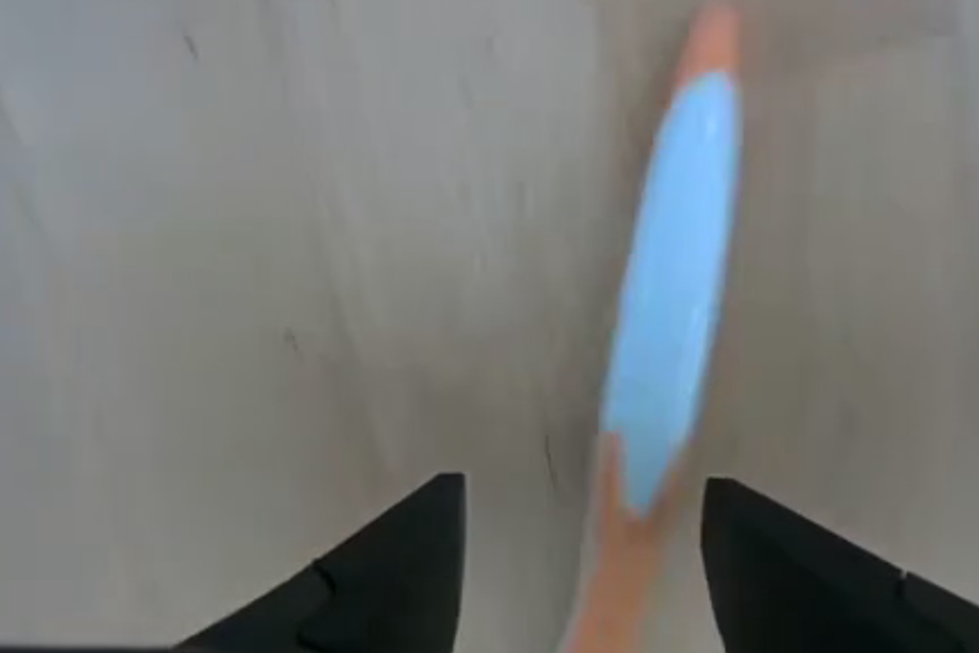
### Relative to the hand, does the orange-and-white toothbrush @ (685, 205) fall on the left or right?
right

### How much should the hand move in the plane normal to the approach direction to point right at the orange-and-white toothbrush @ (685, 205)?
1.5 cm to the right; 4.3 cm up

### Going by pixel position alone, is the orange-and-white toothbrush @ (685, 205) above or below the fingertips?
above

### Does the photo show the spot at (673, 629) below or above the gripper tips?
below

